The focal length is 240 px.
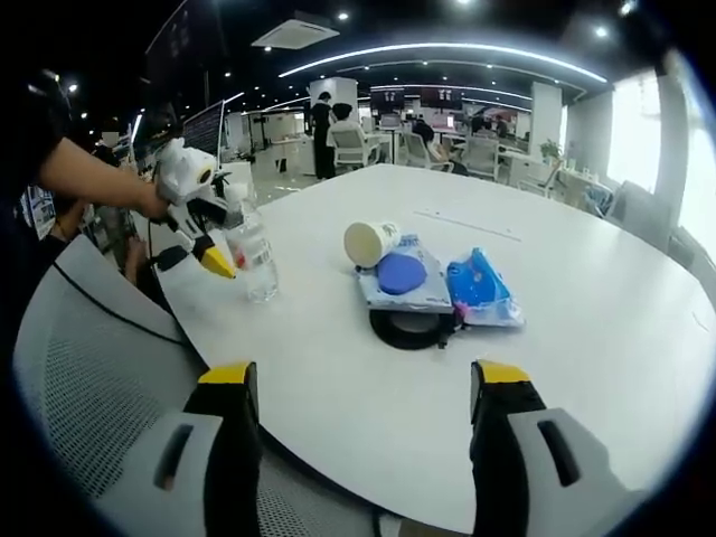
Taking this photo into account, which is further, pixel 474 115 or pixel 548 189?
pixel 474 115

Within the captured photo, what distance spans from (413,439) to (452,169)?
270.5 centimetres

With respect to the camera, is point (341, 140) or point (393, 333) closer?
point (393, 333)

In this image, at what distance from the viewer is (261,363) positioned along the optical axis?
0.245m

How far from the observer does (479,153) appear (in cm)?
261.8

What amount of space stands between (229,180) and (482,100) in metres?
5.563

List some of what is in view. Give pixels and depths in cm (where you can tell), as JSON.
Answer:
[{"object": "blue disc", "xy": [401, 274], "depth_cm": 34.2}, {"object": "grey mesh chair", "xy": [79, 369]}, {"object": "black ring", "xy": [408, 328]}, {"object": "paper cup", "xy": [369, 243], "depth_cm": 35.2}, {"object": "blue packet", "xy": [479, 289], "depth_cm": 30.3}]

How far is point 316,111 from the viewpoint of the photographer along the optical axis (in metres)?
3.061

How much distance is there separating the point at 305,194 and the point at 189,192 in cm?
56.5

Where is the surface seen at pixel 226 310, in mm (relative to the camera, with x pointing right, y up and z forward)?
(-211, -74, 318)

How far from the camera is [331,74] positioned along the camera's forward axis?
14.757ft

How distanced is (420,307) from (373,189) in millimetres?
608

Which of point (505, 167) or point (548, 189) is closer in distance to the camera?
point (548, 189)

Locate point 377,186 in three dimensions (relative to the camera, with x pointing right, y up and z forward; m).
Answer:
(0.054, 0.280, 0.832)

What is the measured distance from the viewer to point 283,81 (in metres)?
4.402

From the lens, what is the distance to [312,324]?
11.74 inches

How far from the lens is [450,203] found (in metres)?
0.670

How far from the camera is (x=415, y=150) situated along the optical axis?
2.384 metres
